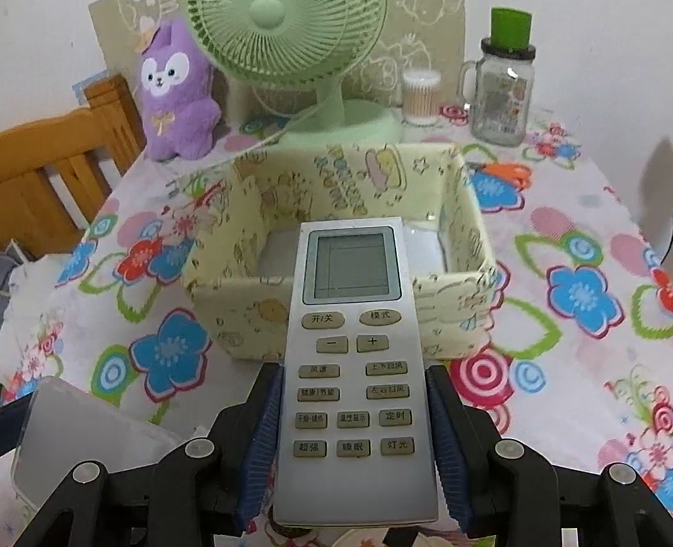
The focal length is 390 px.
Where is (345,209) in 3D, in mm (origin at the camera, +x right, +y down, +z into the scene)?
(8, -59, 355)

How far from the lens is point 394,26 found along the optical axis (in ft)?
1.600

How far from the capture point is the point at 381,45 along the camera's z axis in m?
0.513

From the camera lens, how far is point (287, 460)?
0.321ft

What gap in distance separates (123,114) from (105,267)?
31.1 centimetres

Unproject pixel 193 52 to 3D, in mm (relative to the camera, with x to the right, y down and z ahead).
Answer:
(-206, -313, 462)

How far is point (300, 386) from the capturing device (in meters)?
0.112

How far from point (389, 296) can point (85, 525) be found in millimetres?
112

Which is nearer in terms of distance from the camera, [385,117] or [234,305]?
[234,305]

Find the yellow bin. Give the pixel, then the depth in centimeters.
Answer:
(458, 299), 21.9 centimeters

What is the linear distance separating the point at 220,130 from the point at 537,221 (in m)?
0.499

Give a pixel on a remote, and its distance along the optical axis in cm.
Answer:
(354, 381), 11.1 cm

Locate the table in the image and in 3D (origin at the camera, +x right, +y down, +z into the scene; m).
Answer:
[578, 197], at (0.285, -0.092, 0.390)

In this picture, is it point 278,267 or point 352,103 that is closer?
point 278,267

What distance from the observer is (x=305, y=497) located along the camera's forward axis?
0.091 m

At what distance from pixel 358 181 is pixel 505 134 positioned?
0.256 metres

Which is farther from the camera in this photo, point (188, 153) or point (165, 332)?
point (188, 153)

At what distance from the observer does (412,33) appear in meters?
0.494

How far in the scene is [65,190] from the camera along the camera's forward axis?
27.69 inches

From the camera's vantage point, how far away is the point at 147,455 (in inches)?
4.15
